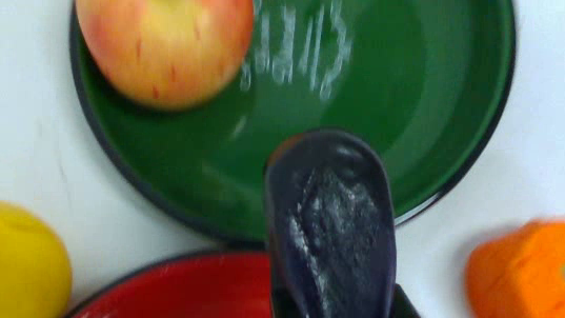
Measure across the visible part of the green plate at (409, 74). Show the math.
Actual size ≈ 19.6 cm
Edges: (95, 133), (505, 99)
Size in the image = √((505 - 95)² + (133 - 99)²) = 411 px
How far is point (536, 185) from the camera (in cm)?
33.0
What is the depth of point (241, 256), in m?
0.29
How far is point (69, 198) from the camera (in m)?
0.33
